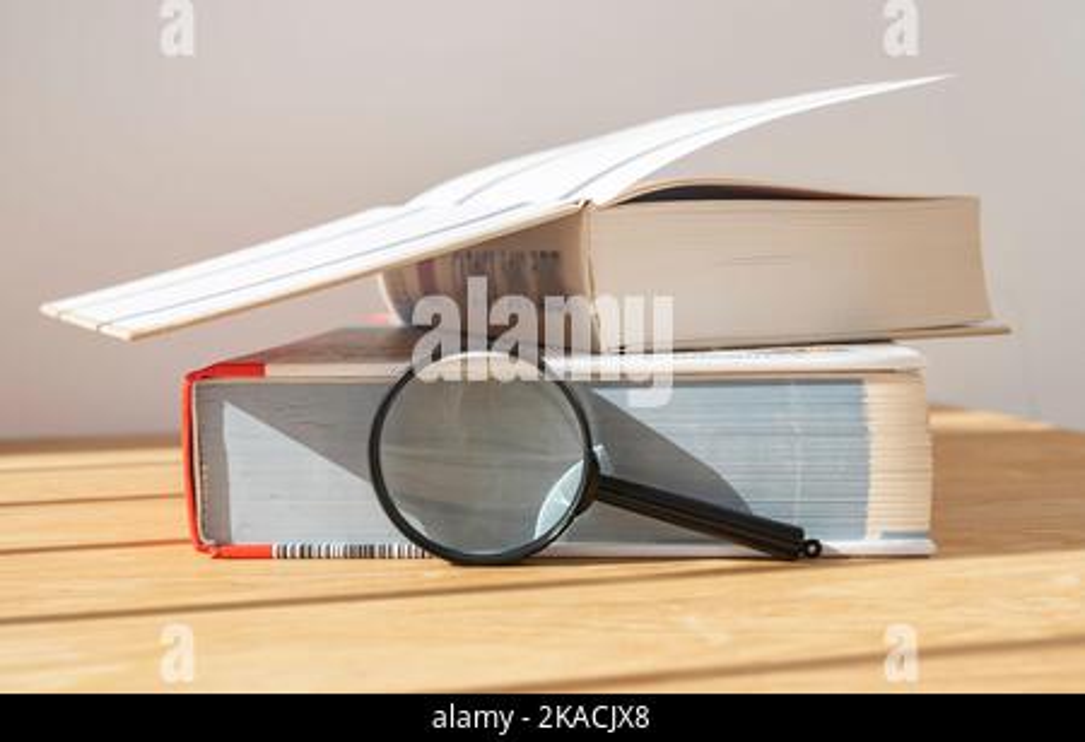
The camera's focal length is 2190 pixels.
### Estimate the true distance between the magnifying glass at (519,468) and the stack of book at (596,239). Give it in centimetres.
approximately 6.5 centimetres

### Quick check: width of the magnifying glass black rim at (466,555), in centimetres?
approximately 5.8 centimetres

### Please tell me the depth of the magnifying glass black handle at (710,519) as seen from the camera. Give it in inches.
approximately 22.4 inches

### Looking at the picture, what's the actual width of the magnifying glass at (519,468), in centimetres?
approximately 5.4 centimetres

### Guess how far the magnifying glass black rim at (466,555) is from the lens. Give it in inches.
approximately 22.5 inches

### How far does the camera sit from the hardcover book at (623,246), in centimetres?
approximately 59.0 centimetres

